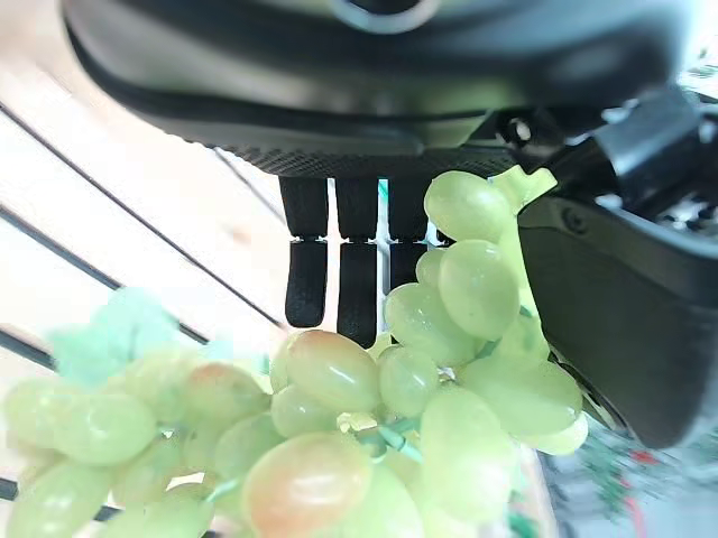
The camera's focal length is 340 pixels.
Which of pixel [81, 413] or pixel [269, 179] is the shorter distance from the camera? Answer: pixel [81, 413]
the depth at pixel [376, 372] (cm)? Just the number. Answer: 9
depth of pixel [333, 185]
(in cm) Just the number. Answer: 13
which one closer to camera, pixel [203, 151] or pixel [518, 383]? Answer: pixel [518, 383]
